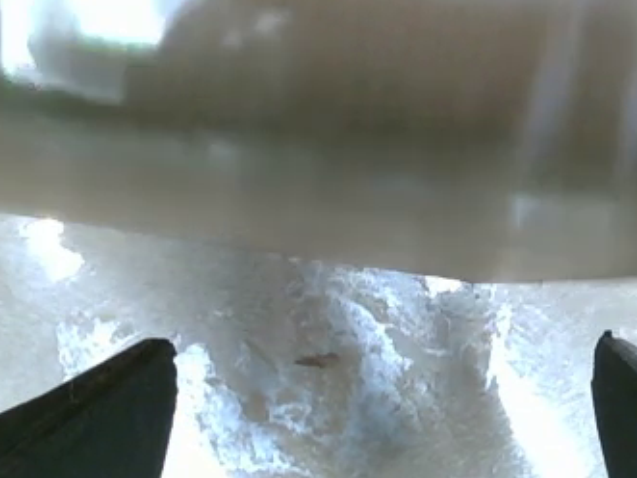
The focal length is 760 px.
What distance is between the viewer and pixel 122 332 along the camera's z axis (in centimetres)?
21.5

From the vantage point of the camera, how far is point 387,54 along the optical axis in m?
0.210

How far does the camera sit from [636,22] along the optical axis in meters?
0.208

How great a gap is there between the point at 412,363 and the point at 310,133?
0.229 feet

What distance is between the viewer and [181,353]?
0.703 feet

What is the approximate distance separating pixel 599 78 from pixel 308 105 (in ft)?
0.268

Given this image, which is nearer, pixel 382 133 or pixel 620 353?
pixel 620 353

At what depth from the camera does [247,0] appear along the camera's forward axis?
21.1 cm

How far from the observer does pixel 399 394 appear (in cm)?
21.1

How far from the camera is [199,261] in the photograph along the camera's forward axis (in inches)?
8.48

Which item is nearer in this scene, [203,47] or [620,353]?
[620,353]

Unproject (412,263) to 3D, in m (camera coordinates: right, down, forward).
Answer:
(0.027, 0.007, 0.213)

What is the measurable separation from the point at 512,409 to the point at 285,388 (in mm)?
65

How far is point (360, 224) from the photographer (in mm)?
213

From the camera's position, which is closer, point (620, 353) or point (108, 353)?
point (620, 353)

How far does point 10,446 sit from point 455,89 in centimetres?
15.3

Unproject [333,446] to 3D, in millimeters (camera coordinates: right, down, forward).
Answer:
(5, 58, 211)

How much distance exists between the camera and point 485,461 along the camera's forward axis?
20.9 centimetres

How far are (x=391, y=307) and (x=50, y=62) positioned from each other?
0.375 feet

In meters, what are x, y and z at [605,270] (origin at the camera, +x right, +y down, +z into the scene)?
(0.082, 0.009, 0.211)
